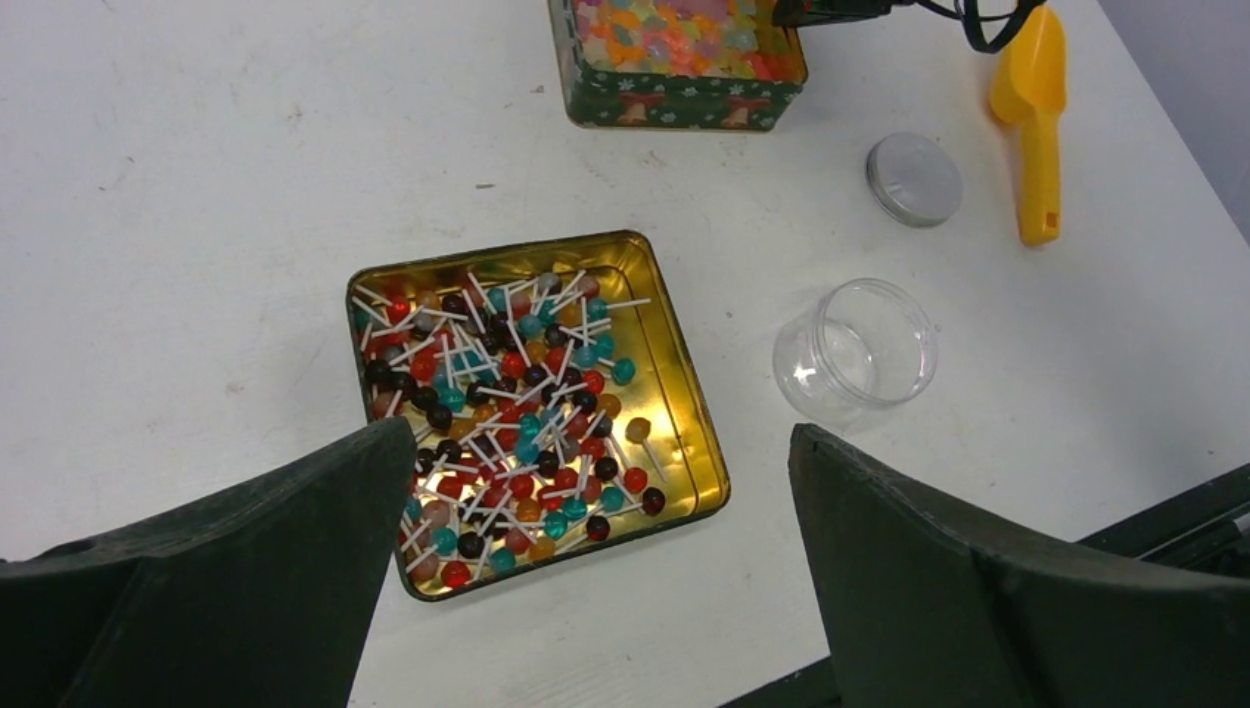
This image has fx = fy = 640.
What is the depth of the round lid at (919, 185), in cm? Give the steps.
Real span ≈ 8.3 cm
Edge pixels: (877, 143), (950, 216)
Span in pixels = √((950 - 877)² + (216 - 143)²) = 103 px
Depth = focal length · real span / span in pixels = 640 · 8.3 / 103 = 51.6 cm
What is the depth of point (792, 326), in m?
0.445
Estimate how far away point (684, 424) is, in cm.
38.6
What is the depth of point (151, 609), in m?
0.068
